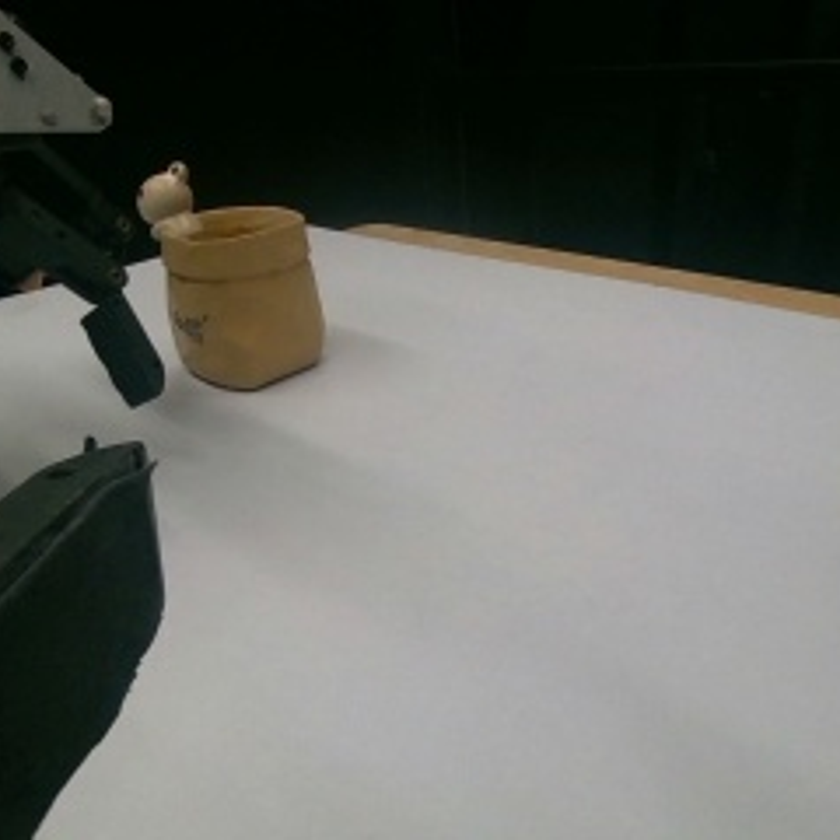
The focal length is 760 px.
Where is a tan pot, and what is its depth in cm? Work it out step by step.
Location: (243, 288)
Endpoints: (168, 309), (313, 285)
Apparent size = √((313 - 168)² + (309 - 285)²) = 147 px
True size ≈ 7.4 cm
Distance = focal length × true size / apparent size = 760 × 7.4 / 147 = 38.3 cm
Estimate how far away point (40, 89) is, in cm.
24.5
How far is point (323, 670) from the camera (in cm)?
21.1
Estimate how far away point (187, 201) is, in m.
0.377
